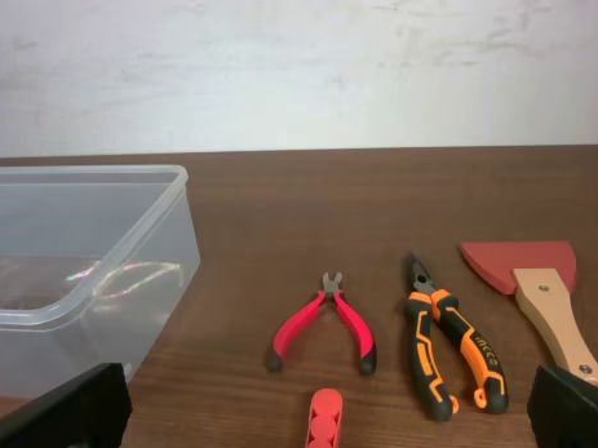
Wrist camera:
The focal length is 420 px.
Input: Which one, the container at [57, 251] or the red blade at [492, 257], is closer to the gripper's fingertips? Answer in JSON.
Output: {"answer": "red blade"}
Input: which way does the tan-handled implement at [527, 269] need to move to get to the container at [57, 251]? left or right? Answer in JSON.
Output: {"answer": "left"}
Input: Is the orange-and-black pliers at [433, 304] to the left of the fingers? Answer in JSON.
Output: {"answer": false}
